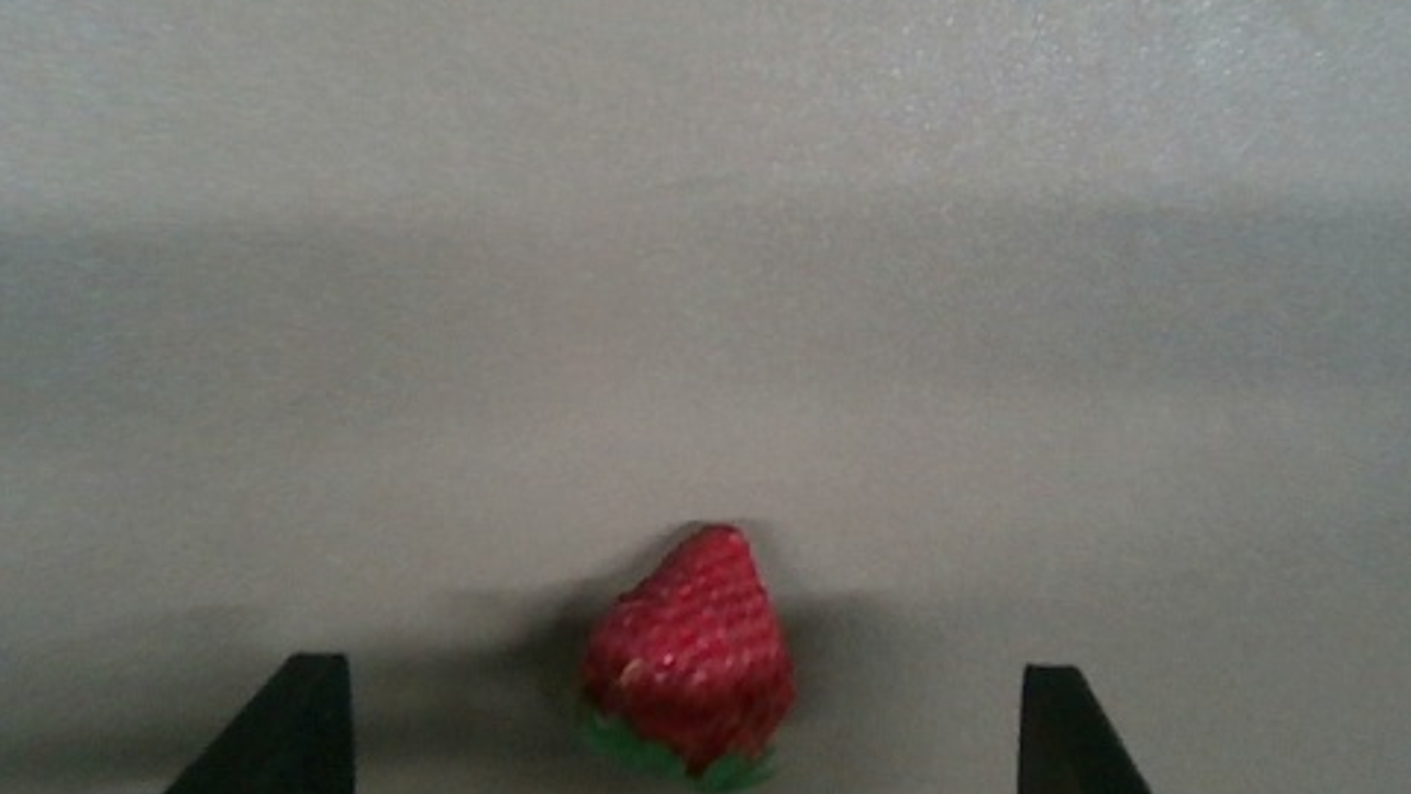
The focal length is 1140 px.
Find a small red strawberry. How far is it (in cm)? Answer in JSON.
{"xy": [692, 660], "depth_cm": 16.0}
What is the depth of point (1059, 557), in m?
0.186
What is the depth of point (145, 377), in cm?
16.2
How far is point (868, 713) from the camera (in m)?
0.185
